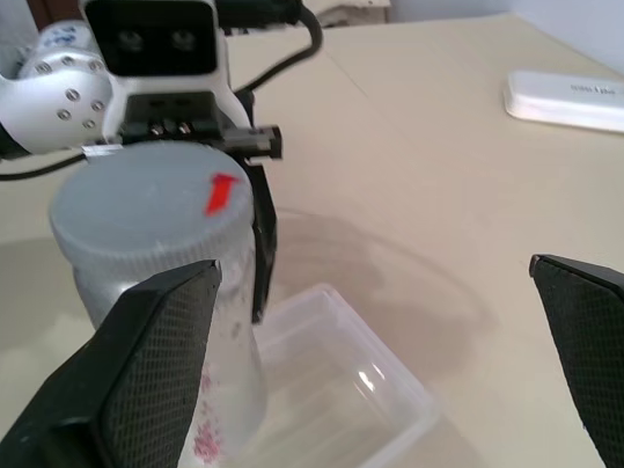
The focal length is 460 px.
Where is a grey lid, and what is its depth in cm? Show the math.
Location: (130, 214)
Opposite edges: (55, 233), (248, 182)
Span in pixels = sqrt((248 - 55)^2 + (233 - 182)^2) = 200 px
Real span ≈ 5.2 cm
Depth = focal length * real span / span in pixels = 460 * 5.2 / 200 = 12.0 cm
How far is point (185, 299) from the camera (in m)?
0.08
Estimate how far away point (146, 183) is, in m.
0.13
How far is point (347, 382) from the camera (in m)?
0.28
